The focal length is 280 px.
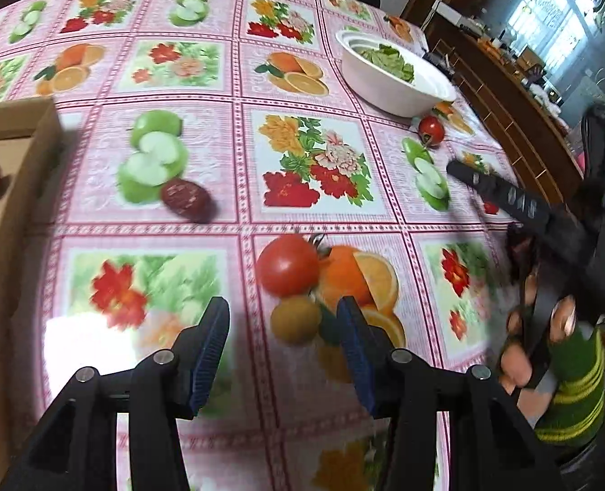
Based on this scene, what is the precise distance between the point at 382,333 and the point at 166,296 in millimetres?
109

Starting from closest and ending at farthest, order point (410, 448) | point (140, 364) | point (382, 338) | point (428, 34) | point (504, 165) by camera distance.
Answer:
point (410, 448) < point (140, 364) < point (382, 338) < point (504, 165) < point (428, 34)

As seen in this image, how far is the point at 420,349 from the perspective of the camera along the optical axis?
0.564ft

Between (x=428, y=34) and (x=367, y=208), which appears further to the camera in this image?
(x=428, y=34)

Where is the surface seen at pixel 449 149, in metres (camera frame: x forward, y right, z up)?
(0.289, 0.179, 0.113)

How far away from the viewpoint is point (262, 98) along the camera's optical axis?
8.67 inches

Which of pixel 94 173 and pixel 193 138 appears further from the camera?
pixel 193 138

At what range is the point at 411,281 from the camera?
19.3 centimetres

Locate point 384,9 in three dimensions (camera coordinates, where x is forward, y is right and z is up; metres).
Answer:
(1.091, 0.497, 1.307)

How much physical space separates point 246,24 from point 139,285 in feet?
1.06

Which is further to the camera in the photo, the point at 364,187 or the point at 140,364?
the point at 364,187

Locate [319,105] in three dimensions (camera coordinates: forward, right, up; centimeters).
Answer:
(23.9, 1.7, 13.2)

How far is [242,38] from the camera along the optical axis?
25.3 cm

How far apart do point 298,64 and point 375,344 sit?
11.71 inches

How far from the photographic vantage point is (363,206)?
20.6 cm

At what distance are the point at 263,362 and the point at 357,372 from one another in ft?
0.22

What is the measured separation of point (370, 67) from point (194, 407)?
0.28 metres

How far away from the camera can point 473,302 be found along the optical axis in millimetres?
207

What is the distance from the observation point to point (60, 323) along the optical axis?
0.10 meters

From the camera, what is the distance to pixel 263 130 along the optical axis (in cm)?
20.5

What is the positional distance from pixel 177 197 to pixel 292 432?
0.14m

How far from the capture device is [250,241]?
165 millimetres

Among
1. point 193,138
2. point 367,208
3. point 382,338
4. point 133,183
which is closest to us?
point 382,338
